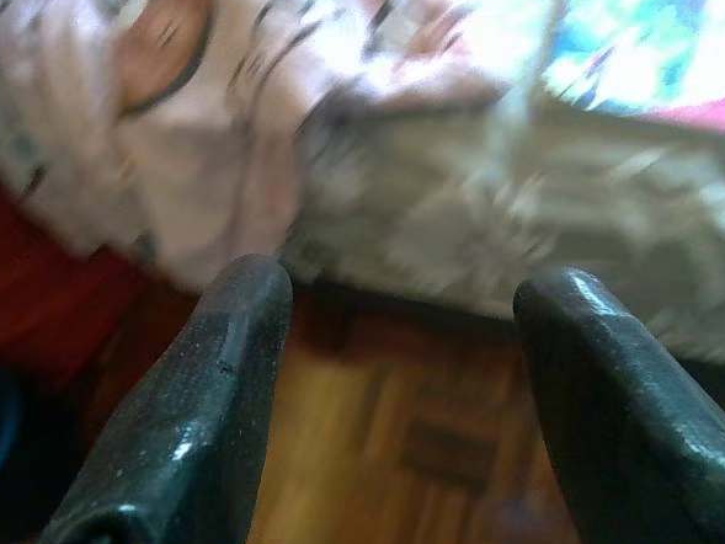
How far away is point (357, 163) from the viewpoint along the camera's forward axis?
1.424 feet

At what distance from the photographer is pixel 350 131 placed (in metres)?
0.42

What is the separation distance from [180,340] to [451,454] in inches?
28.97

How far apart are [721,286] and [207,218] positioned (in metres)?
0.44

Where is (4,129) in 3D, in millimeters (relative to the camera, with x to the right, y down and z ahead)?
(-390, -155, 536)

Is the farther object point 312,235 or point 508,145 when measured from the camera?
point 312,235

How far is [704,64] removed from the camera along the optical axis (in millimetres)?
382

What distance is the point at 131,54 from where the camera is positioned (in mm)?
430

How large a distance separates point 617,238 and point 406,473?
0.50m

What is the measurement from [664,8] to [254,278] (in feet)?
1.55

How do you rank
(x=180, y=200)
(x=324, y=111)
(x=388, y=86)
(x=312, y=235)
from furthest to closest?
(x=312, y=235) > (x=180, y=200) > (x=388, y=86) > (x=324, y=111)

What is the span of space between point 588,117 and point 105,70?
0.42 m

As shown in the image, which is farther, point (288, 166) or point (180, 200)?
point (180, 200)

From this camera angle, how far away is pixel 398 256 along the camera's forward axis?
0.52 m

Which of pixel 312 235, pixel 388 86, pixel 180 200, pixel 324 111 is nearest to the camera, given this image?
pixel 324 111

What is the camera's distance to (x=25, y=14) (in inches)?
18.47

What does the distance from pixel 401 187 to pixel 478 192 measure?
0.07m

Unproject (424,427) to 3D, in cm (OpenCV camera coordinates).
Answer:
(9.3, 23.7, 76.2)

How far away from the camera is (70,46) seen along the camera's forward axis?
460mm

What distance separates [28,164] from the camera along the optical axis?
1.823 feet

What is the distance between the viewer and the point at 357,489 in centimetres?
74.5

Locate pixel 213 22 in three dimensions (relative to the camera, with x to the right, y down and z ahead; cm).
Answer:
(-11.7, -19.5, 38.2)

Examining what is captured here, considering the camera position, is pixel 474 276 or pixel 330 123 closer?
pixel 330 123
